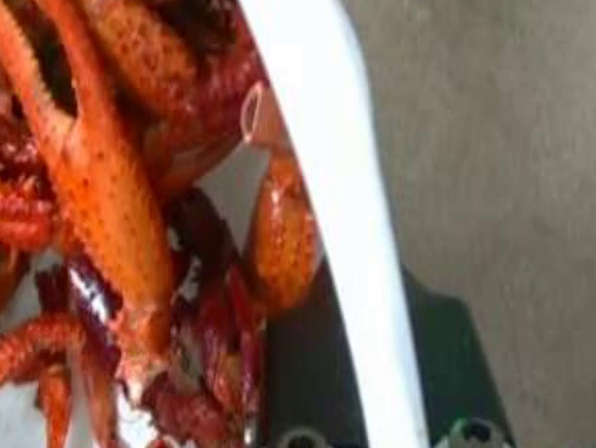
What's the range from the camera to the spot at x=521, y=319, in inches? 29.6
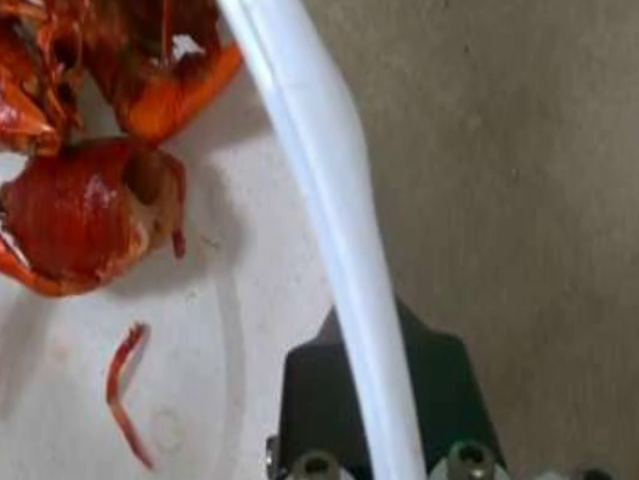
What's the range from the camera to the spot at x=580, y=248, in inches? 27.7
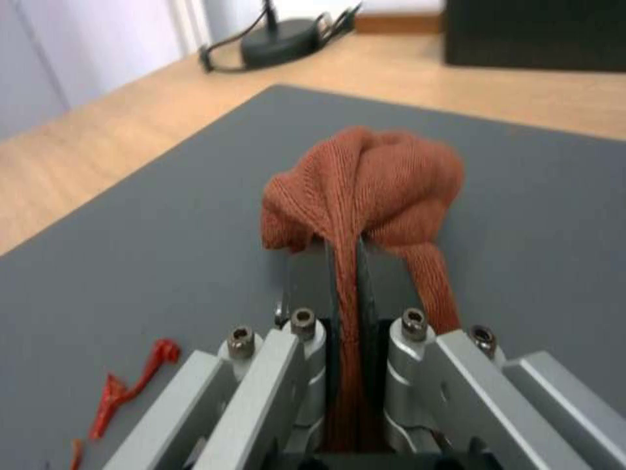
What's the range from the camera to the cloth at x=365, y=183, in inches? 5.3
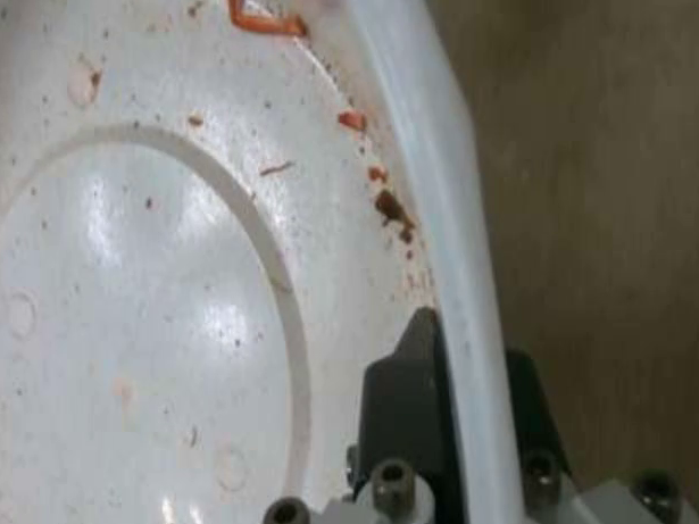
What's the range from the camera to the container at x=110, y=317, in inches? 7.6
